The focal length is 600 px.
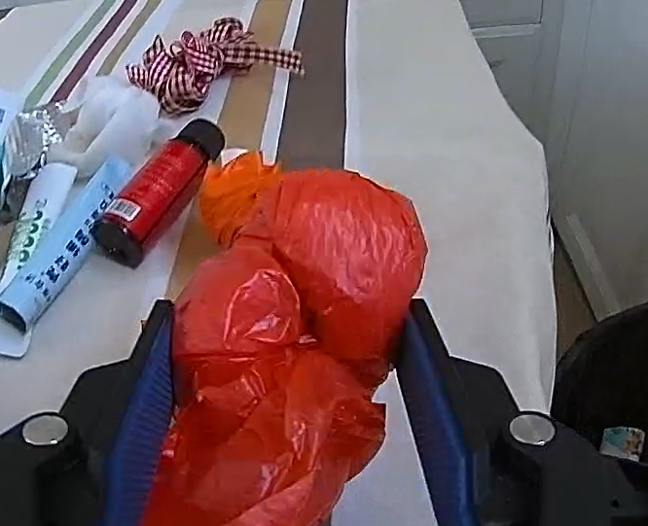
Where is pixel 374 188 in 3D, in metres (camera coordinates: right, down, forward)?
(0.010, -0.015, 0.120)

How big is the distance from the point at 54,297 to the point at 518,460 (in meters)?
0.174

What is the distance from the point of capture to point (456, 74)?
296mm

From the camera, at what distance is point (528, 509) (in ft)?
0.237

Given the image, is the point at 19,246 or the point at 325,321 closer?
the point at 325,321

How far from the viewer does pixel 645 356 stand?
1.323 ft

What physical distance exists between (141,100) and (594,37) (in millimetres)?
620

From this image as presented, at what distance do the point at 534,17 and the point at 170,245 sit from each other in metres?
0.679

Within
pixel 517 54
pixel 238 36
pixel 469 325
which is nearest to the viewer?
pixel 469 325

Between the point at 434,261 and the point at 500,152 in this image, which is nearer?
the point at 434,261

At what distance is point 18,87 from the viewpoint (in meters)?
0.327

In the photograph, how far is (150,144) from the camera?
25.2cm

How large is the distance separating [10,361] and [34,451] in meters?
0.141

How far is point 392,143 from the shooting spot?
0.852 feet

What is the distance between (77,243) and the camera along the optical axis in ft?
0.691

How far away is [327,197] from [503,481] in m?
0.063

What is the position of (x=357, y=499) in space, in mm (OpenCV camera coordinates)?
(10, 66, 157)

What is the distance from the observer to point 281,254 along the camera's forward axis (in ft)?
0.374

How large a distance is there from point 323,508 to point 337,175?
0.215 ft

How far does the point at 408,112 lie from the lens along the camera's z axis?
27.4cm

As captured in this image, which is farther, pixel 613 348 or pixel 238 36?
pixel 613 348

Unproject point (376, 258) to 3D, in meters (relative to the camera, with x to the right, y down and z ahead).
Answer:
(0.010, -0.001, 0.114)

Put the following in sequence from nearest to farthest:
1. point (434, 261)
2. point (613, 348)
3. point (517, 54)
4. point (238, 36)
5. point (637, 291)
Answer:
point (434, 261) < point (238, 36) < point (613, 348) < point (637, 291) < point (517, 54)
